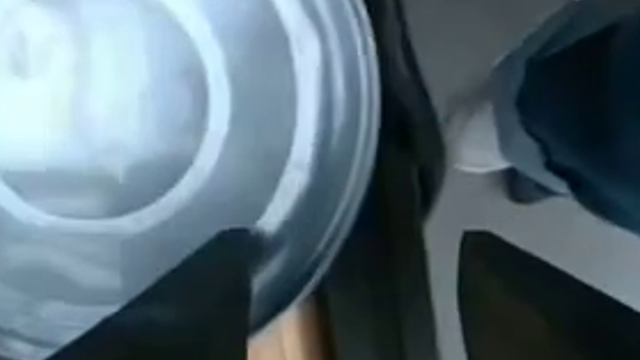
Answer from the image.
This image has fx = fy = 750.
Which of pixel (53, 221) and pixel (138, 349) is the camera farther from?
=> Pixel (53, 221).
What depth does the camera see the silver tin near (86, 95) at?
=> 112 mm.
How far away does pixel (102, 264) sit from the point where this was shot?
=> 113 mm.
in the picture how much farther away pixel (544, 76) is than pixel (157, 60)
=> 410 mm.
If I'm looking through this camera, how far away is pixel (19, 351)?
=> 109 mm.
